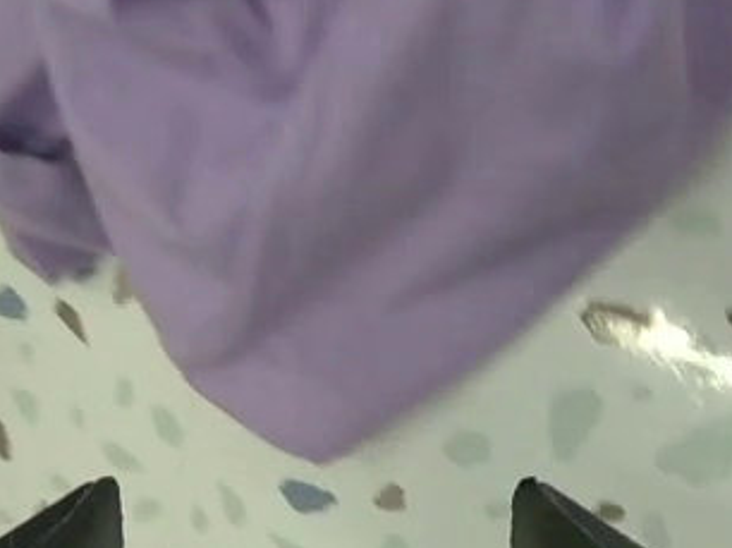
**Which sits in front relative to the camera, the point at x=65, y=221 or the point at x=544, y=372? Tell me briefly.**
Closer: the point at x=544, y=372

**Which sits in front relative to the camera, the point at x=271, y=477 or the point at x=702, y=338? Tell me briefly.**
Closer: the point at x=702, y=338

**Which sits in front relative to the camera, the point at x=360, y=324 or the point at x=75, y=400? Tell me briefly.**
Closer: the point at x=360, y=324

